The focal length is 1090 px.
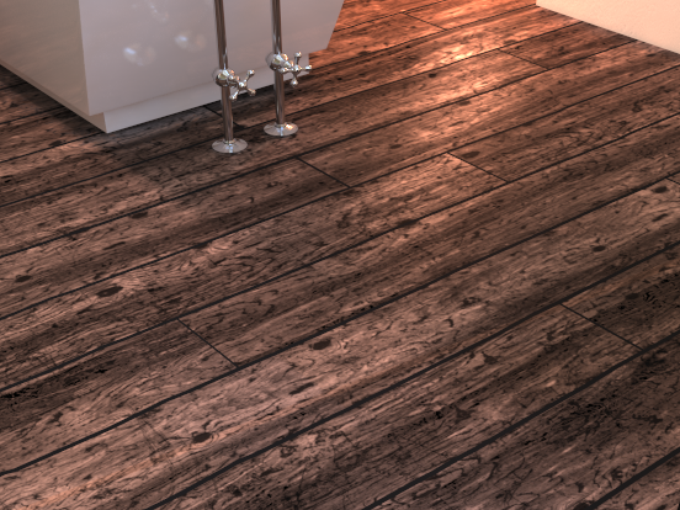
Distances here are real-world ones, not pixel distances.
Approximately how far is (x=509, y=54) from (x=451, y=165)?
2.50 ft

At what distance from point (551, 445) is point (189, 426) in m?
0.60

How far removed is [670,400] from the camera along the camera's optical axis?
1.87 meters

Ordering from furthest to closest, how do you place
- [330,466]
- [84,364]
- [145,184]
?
[145,184] → [84,364] → [330,466]

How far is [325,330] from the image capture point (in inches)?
80.8

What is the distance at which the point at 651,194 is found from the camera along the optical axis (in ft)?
8.24

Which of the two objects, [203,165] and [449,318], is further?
[203,165]

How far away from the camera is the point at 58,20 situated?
8.27 feet

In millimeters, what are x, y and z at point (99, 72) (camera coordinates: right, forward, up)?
(-558, 2568, 422)

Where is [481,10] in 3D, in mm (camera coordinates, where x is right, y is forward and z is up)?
(457, 3597, 790)

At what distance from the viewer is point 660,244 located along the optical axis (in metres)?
2.32

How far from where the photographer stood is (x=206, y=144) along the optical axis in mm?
2740

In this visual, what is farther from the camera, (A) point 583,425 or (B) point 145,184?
(B) point 145,184

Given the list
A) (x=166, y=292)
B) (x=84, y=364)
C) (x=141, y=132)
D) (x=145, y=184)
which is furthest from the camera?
(x=141, y=132)

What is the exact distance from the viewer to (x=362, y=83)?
308 cm

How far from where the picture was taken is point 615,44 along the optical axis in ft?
10.9

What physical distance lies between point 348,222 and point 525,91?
88 cm

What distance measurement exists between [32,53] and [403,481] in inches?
63.3

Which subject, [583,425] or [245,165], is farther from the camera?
[245,165]

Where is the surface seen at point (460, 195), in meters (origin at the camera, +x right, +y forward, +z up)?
(0.27, 2.51, 0.14)

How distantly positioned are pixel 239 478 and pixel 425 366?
1.40 feet

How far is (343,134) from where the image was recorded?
279 cm

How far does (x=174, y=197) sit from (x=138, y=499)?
98 cm
